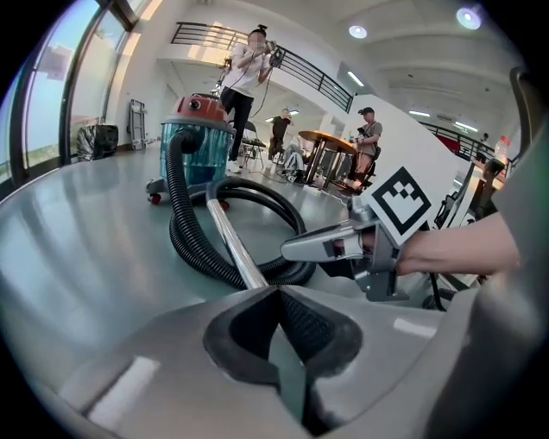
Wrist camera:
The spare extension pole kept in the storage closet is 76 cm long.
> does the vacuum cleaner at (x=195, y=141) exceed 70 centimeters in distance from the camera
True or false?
false
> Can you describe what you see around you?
I'm in a bright, high-ceilinged room with a smooth, shiny floor and large windows along the left side. Cleaning equipment with a dark ridged hose is on the floor ahead, and an arm with a gripper device reaches in from the right. Several people are in the background, some near a table, with a railing above them.
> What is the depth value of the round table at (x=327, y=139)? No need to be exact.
around 161 centimeters
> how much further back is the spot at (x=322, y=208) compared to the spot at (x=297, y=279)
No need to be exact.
around 69 centimeters
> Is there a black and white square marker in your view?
Yes, a black and white square marker is in view on the right.
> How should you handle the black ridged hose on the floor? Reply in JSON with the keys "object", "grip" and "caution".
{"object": "black ridged hose", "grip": "close gently around one section of the hose", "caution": "move slowly so the coils don't kink or snag"}
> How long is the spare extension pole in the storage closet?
76 cm
